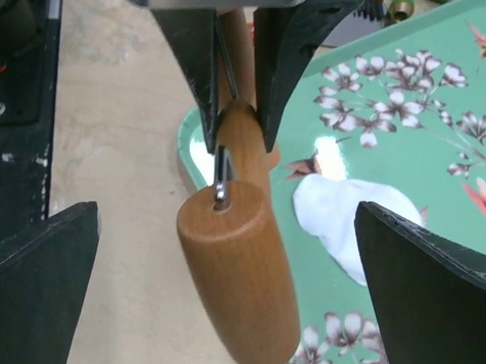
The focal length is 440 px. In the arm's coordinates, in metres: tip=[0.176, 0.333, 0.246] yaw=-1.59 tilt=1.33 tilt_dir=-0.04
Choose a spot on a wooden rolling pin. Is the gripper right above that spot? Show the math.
Wooden rolling pin: at (232, 244)
Where the gripper would land: (227, 217)
Gap right in the image ≈ -0.001 m
Gap up in the image ≈ -0.017 m
Image right, in the arm's axes = (cos(yaw), sin(yaw)) = (cos(-1.59), sin(-1.59)) = (-0.019, -1.000)
Image up, in the arm's axes = (-sin(yaw), cos(yaw)) = (1.000, -0.019)
Move = gap right × image right + gap up × image up = -0.001 × (-0.019, -1.000) + (-0.017) × (1.000, -0.019) = (-0.017, 0.001) m
Target = tip + move = (0.176, 0.333) + (-0.017, 0.001) = (0.159, 0.334) m
Length of the move = √((-0.017)² + 0.001²) = 0.017 m
Lined up (within 0.02 m)? 0.017 < 0.02, so yes
